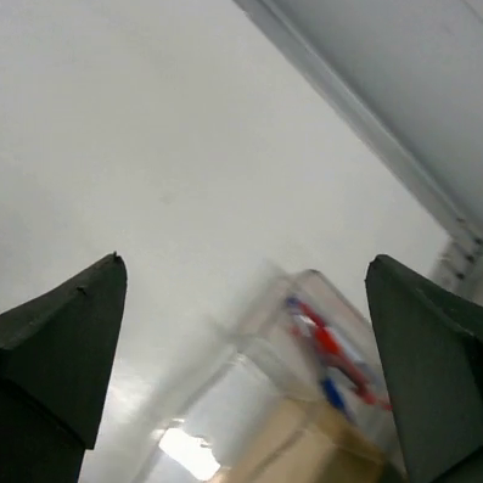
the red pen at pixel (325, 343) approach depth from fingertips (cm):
10.9
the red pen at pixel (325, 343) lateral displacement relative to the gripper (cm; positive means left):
-6.9
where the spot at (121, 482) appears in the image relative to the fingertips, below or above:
below
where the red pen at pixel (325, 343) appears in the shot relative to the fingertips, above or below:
below
